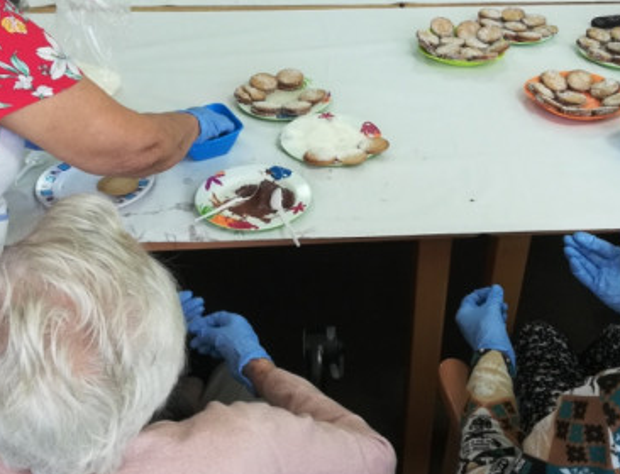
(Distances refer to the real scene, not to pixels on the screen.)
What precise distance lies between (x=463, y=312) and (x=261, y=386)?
426mm

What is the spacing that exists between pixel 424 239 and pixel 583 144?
43 cm

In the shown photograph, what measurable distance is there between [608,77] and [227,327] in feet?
3.71

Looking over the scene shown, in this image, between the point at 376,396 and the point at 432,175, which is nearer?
the point at 432,175

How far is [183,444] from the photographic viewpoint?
2.63 ft

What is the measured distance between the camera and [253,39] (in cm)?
189

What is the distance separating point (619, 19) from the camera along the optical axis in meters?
1.87

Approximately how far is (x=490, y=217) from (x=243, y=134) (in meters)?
0.57

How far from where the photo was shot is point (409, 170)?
4.64ft

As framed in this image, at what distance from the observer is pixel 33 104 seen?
102 cm

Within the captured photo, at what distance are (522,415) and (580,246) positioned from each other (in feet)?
1.06

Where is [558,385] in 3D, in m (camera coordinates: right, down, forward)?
(0.45, 0.27, 1.29)

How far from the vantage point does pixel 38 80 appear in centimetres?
101

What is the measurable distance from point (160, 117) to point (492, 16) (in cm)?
107

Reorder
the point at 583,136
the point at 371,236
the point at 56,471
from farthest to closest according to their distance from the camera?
the point at 583,136 > the point at 371,236 > the point at 56,471

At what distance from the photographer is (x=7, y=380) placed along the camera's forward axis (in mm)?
730

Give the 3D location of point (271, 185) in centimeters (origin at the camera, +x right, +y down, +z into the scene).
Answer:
(-7, -10, 135)

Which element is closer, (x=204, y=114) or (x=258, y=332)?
(x=204, y=114)

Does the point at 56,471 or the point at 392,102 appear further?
the point at 392,102

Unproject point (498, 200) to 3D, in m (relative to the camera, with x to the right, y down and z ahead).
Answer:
(0.36, -0.07, 1.33)

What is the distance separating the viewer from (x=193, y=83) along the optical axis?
1.71m

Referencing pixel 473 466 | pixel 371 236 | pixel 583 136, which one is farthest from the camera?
pixel 583 136

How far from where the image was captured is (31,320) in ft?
2.40
